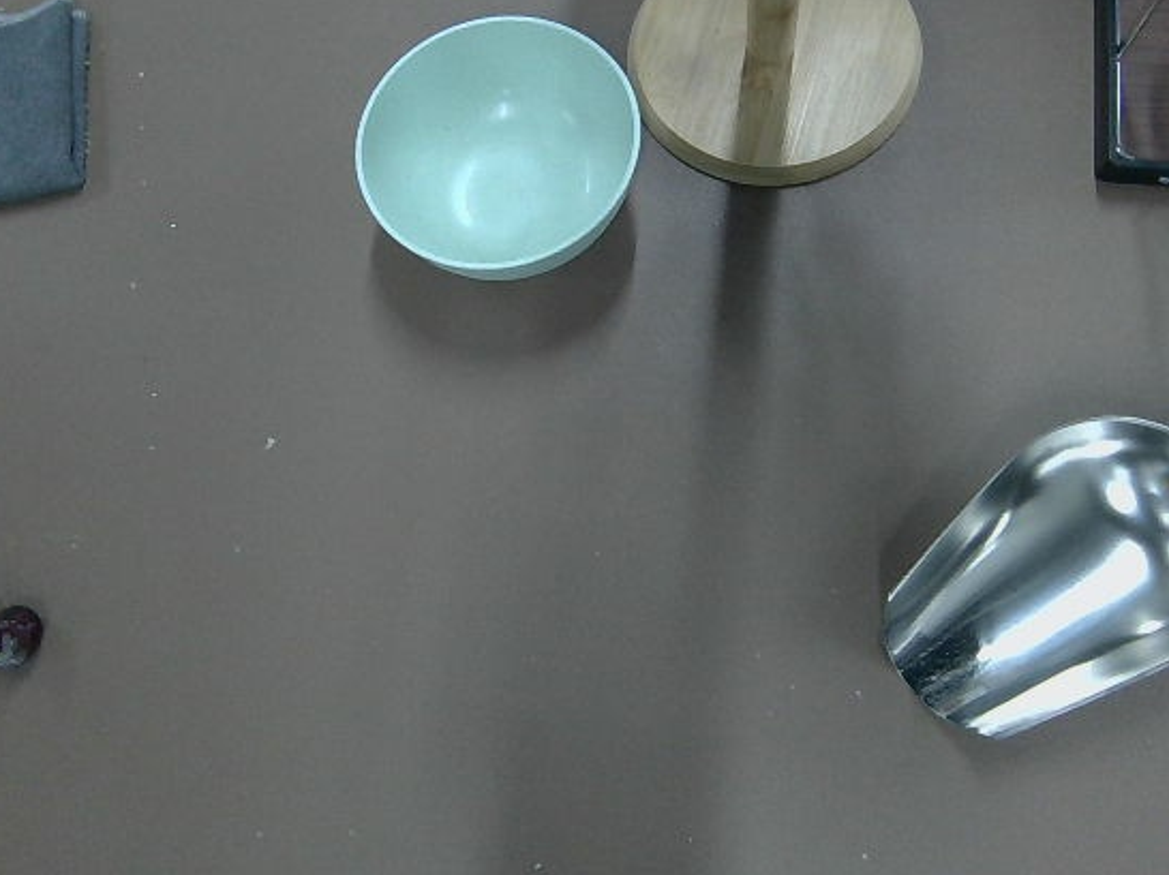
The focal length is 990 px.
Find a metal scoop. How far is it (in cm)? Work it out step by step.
Location: (1099, 561)
Edges: (1042, 439), (1147, 673)
Apparent size = √((1147 − 1042)² + (673 − 439)²) = 256 px
Physical size ≈ 9.9 cm
Distance from the camera = focal length × physical size ÷ apparent size = 990 × 9.9 ÷ 256 = 38.3 cm
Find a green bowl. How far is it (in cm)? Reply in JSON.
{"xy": [499, 129], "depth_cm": 51.2}
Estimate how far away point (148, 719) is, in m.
0.452
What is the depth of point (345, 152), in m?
0.535
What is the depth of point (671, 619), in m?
0.441
